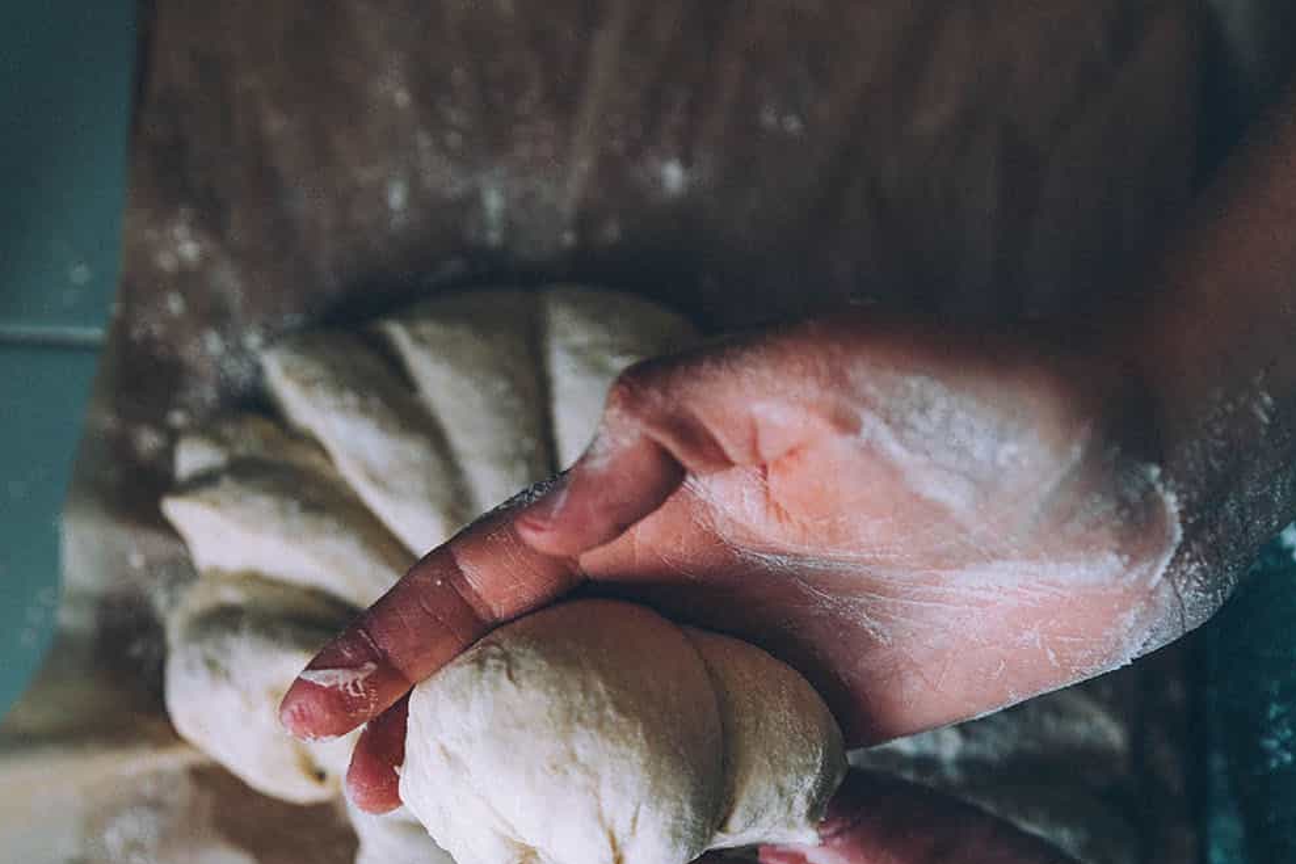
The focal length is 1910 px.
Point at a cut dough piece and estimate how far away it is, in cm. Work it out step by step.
Location: (607, 751)
Opposite edges: (403, 763), (840, 744)
Size in the image = √((840 − 403)² + (763 − 744)²) = 437 px
True size ≈ 8.2 cm
Distance from the camera = focal length × true size / size in the image = 1910 × 8.2 / 437 = 35.8 cm
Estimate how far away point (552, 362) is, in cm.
49.5
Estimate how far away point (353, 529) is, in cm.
48.5
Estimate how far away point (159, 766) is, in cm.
50.8
